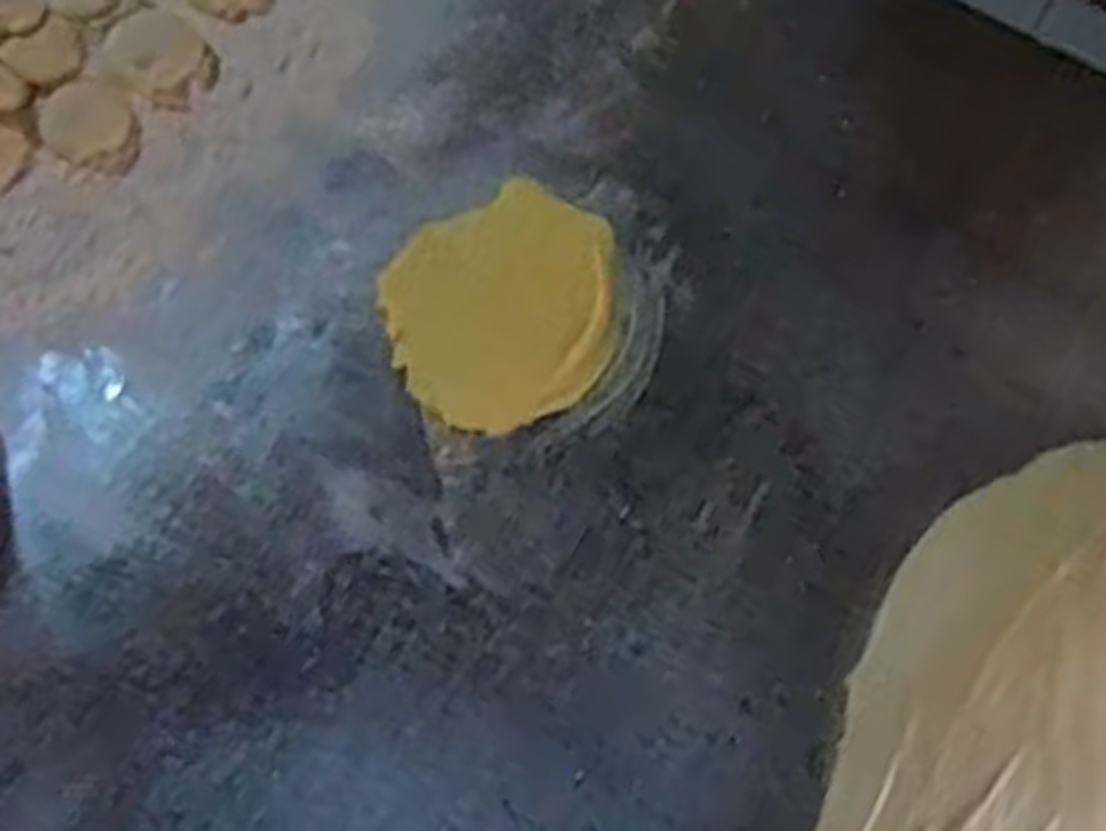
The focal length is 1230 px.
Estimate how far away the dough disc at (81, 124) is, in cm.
66.0
